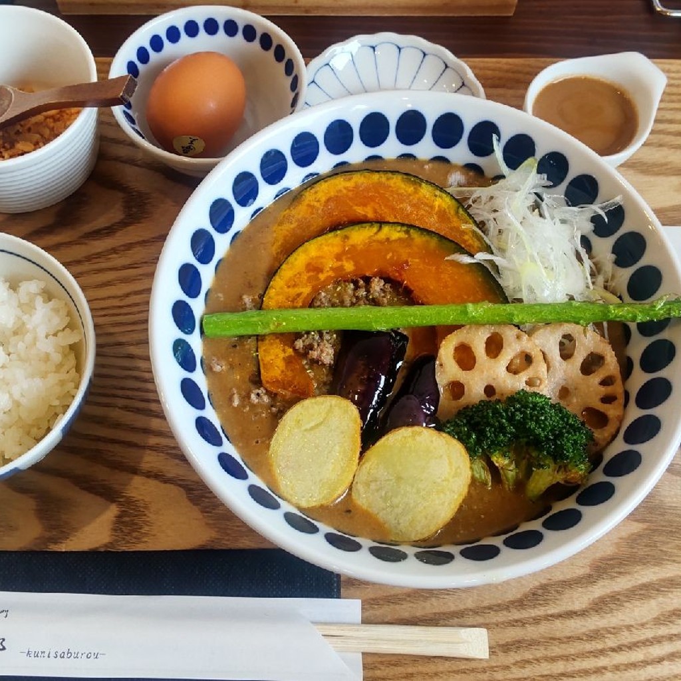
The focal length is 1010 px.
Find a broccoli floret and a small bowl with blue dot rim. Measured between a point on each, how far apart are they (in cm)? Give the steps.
Broccoli floret: pixel (524, 441), depth ~ 39.0 cm
Small bowl with blue dot rim: pixel (222, 36), depth ~ 50.7 cm
Difference in the image plane ~ 23.2 cm
Depth difference = 50.7 - 39.0 = 11.7 cm
Total distance = sqrt(difference in the image plane**2 + depth difference**2) = sqrt(23.2**2 + 11.7**2) = 26.0 cm
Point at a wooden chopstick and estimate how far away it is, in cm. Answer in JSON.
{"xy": [407, 640], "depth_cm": 39.4}
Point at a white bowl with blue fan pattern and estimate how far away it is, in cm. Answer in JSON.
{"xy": [387, 68], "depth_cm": 52.5}
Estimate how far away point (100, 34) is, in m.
0.56
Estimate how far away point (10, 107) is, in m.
0.45
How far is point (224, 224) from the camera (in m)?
0.43
